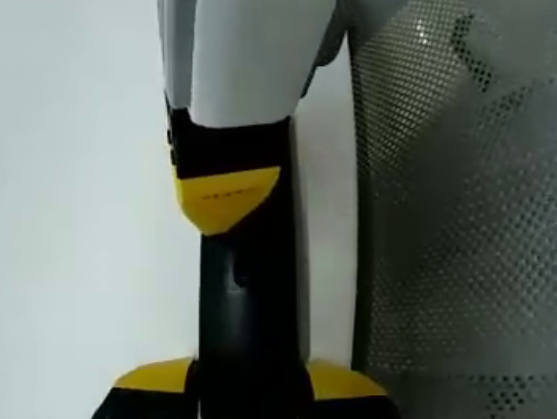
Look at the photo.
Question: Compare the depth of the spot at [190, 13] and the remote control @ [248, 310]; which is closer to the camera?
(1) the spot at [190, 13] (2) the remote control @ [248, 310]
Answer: 1

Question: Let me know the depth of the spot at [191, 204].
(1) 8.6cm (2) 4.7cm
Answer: 1

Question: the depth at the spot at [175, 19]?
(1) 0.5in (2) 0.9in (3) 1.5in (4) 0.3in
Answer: 3

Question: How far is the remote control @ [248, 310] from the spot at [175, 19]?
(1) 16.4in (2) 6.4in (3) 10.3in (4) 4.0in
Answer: 4

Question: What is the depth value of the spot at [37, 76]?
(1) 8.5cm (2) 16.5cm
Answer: 2

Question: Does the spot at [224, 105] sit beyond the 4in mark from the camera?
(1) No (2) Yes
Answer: 1

